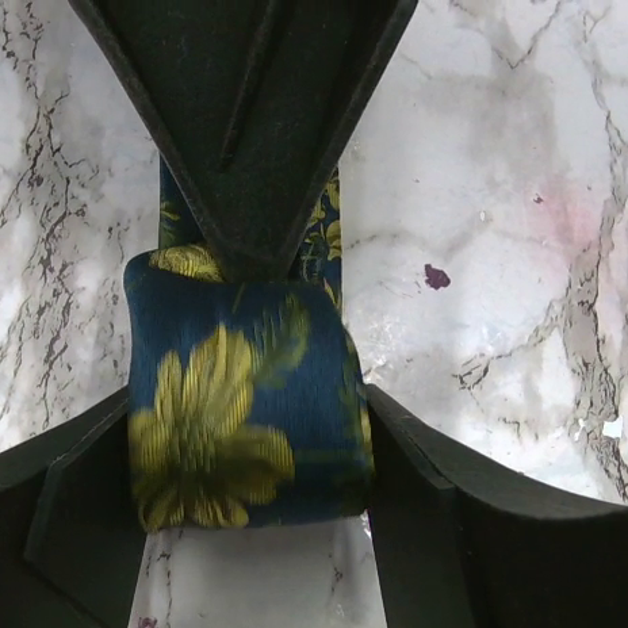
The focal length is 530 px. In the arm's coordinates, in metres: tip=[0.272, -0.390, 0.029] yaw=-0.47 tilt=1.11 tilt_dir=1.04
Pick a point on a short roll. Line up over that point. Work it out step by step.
Short roll: pixel (241, 406)
Spot straight below the gripper: (248, 398)
Error right in the picture ≈ -0.004 m
Error up in the picture ≈ -0.007 m
Picture right, in the arm's axes = (cos(yaw), sin(yaw)) = (cos(-0.47), sin(-0.47)) = (0.892, -0.453)
Picture up, in the arm's axes = (-sin(yaw), cos(yaw)) = (0.453, 0.892)
Move = error right * picture right + error up * picture up = -0.004 * (0.892, -0.453) + (-0.007) * (0.453, 0.892) = (-0.007, -0.004) m
Target = tip + move = (0.272, -0.390) + (-0.007, -0.004) = (0.265, -0.394) m
Distance to move = sqrt((-0.007)^2 + (-0.004)^2) = 0.008 m
Already lined up (within 0.02 m)? 0.008 < 0.02, so yes
